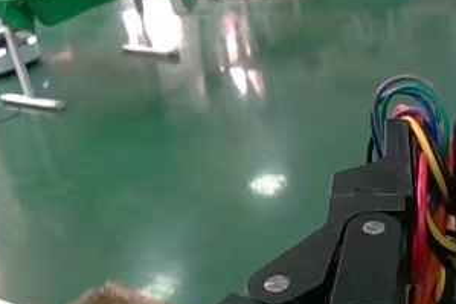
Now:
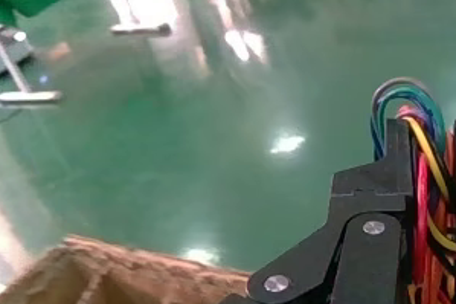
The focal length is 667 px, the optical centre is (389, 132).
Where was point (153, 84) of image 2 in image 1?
[153, 108]
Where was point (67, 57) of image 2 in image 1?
[72, 65]
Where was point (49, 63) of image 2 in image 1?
[54, 69]
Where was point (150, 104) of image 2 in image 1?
[149, 128]
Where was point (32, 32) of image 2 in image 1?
[42, 37]
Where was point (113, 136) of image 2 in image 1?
[108, 154]
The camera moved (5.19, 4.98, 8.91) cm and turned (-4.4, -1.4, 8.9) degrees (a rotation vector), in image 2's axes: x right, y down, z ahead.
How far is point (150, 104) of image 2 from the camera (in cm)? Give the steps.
In image 1: (149, 128)
Lens distortion: small
With the camera's turn undone = (149, 128) rotated by (4.4, 1.4, -8.9) degrees = (165, 113)
Shift in x = 165 − 150 = 15 px
Pixels from centre = 165 − 389 = -224 px
Depth = (focal length × move right − pixels from centre × move ahead) ÷ shift = (667 × 5.19 − (-224) × 8.91) ÷ 15 = (3461.73 − (-1995.84)) ÷ 15 = 5457.57 ÷ 15 = 363.8 cm
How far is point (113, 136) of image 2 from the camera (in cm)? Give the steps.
In image 1: (108, 154)
Lens distortion: small
With the camera's turn undone = (108, 154) rotated by (4.4, 1.4, -8.9) degrees = (130, 144)
Shift in x = 130 − 113 = 17 px
Pixels from centre = 130 − 389 = -259 px
Depth = (focal length × move right − pixels from centre × move ahead) ÷ shift = (667 × 5.19 − (-259) × 8.91) ÷ 17 = (3461.73 − (-2307.69)) ÷ 17 = 5769.42 ÷ 17 = 339.4 cm
